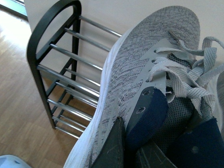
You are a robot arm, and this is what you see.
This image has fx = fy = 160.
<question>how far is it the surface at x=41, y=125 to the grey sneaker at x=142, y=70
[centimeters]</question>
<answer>approx. 69.6 centimetres</answer>
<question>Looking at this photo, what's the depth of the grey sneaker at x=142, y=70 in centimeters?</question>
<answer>approx. 12.1 centimetres</answer>
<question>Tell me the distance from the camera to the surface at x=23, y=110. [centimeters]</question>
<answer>approx. 71.0 centimetres</answer>
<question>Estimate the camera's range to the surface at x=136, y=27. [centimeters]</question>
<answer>approx. 16.7 centimetres</answer>
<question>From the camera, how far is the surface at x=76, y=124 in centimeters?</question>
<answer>approx. 70.8 centimetres</answer>
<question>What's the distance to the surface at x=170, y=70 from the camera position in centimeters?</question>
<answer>approx. 10.1 centimetres</answer>
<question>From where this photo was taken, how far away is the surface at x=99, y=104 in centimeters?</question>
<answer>approx. 13.8 centimetres</answer>
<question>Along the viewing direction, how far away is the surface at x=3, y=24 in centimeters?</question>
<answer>approx. 94.3 centimetres</answer>
